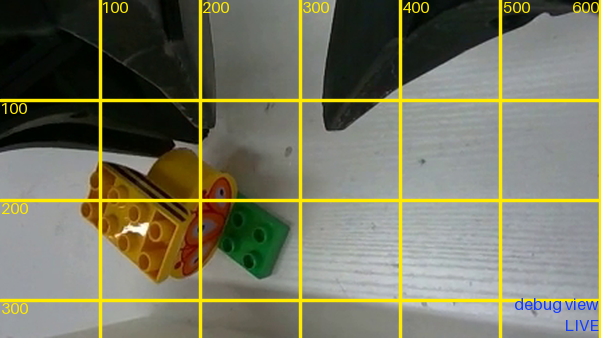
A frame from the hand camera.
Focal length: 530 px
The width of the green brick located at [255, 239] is 0.032 metres.
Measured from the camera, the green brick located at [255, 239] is 0.273 metres away.
